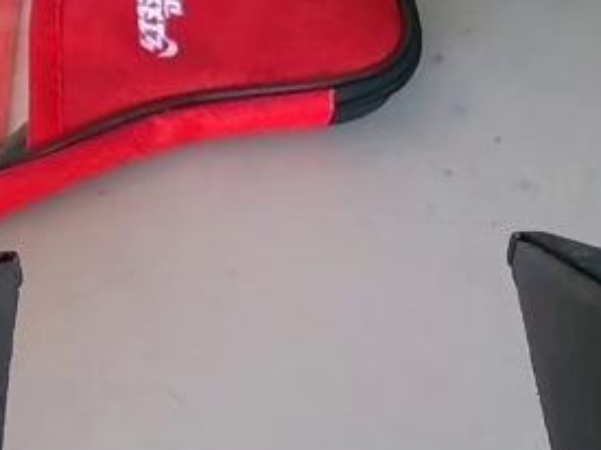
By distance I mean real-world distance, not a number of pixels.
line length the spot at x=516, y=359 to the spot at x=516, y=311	1.5 centimeters.
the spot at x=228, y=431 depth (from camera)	21.1 centimeters.
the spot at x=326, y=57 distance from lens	27.2 centimeters.
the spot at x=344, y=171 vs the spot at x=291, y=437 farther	The spot at x=344, y=171.
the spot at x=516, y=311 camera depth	24.3 centimeters.
